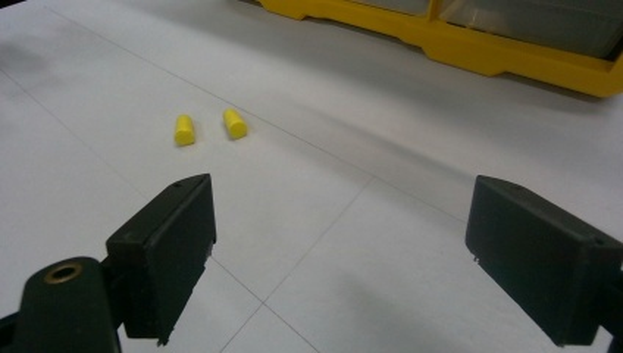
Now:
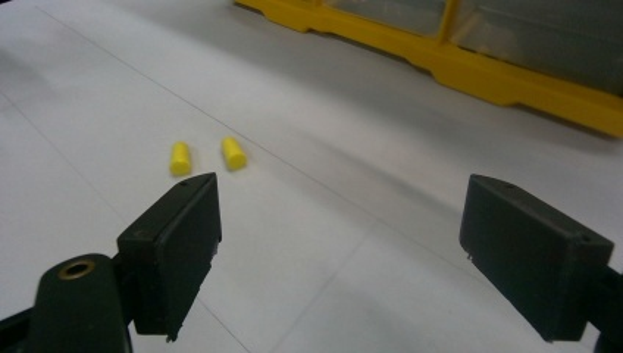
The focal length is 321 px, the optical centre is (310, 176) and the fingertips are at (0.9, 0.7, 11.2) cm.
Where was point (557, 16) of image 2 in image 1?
out of view
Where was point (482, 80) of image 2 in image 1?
[471, 52]
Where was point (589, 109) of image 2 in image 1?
[574, 72]
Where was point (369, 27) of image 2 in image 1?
[362, 9]
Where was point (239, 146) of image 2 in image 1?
[240, 117]
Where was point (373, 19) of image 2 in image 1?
[366, 2]
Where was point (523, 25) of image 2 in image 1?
[508, 1]
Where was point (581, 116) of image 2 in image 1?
[566, 80]
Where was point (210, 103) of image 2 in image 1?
[212, 83]
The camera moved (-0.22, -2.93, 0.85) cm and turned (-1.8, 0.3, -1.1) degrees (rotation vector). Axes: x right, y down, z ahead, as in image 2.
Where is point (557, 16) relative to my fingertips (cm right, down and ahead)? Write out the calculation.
Same point in image 1: out of view, so can't triangulate
Depth ≈ 19.2 cm
Right of the camera = (x - centre x) · depth / focal length = (557 - 310) · 19.2 / 321 = 14.8 cm
Down from the camera = (y - centre y) · depth / focal length = (16 - 176) · 19.2 / 321 = -9.6 cm
Offset = (right, down, depth) - fingertips = (14.8, -9.6, 19.2) - (0.9, 0.7, 11.2) = (13.9, -10.3, 8.0) cm
If I closed now, would that point be between the fingertips? no
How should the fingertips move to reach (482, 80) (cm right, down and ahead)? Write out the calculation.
Same point in image 1: (471, 52)
Lens distortion: small
Without the rotation = (471, 52) rotated by (1.8, -0.3, 1.1) degrees = (473, 44)
Disparity in y = 44 - 80 = -36 px
Pixels from centre = 44 - 176 = -132 px
Depth = (focal length · move down - pixels from centre · move ahead) / disparity = (321 · (-2.93) - (-132) · 0.85) / (-36) = (-940.53 - (-112.2)) / (-36) = -828.33 / (-36) = 23.0 cm
Right of the camera = (x - centre x) · depth / focal length = (482 - 310) · 23.0 / 321 = 12.3 cm
Down from the camera = (y - centre y) · depth / focal length = (80 - 176) · 23.0 / 321 = -6.9 cm
Offset = (right, down, depth) - fingertips = (12.3, -6.9, 23.0) - (0.9, 0.7, 11.2) = (11.4, -7.6, 11.8) cm
If I closed now, would that point be between the fingertips? no
